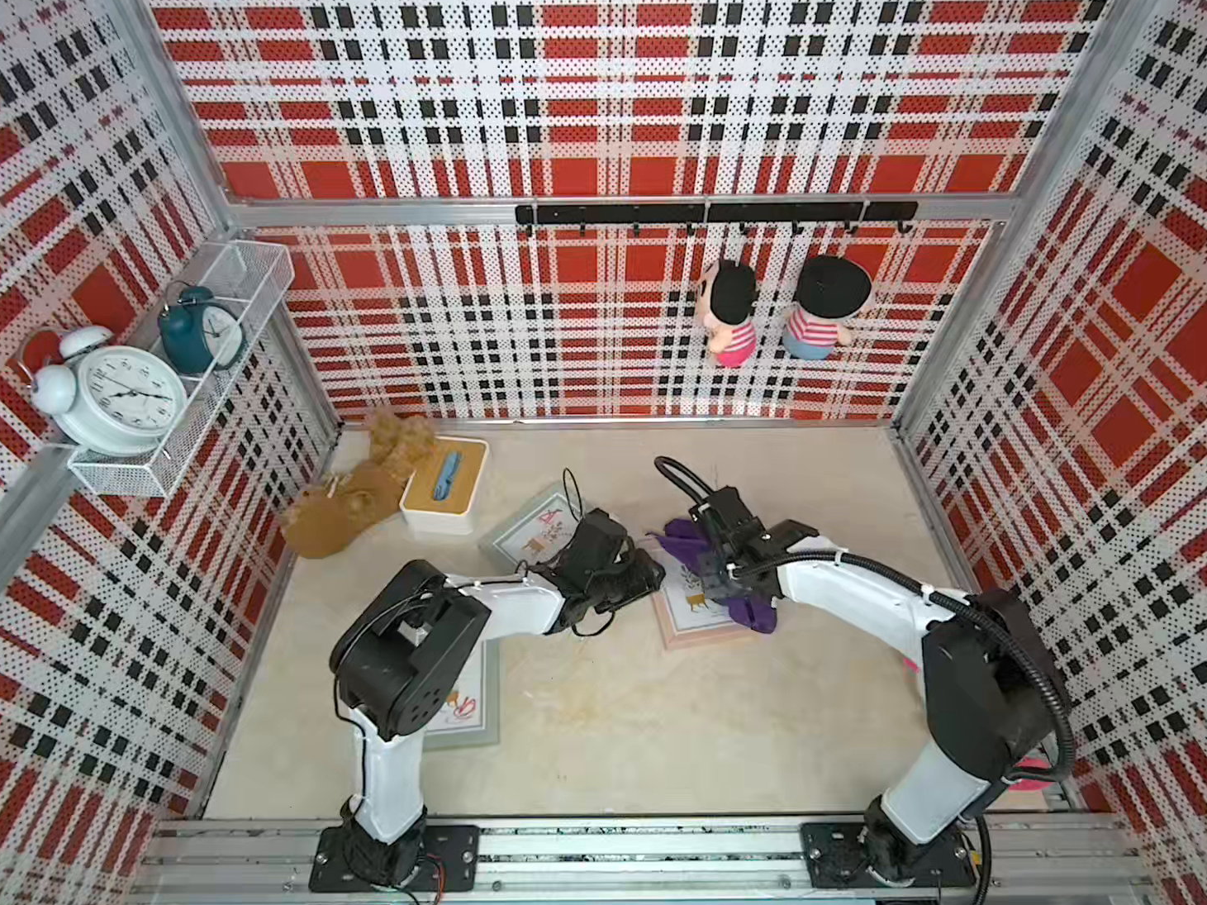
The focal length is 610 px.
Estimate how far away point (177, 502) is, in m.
0.828
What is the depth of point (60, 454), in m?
0.615
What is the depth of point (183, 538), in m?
0.839
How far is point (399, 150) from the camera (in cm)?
86.3
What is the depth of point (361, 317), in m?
1.089
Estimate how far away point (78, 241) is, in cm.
67.1
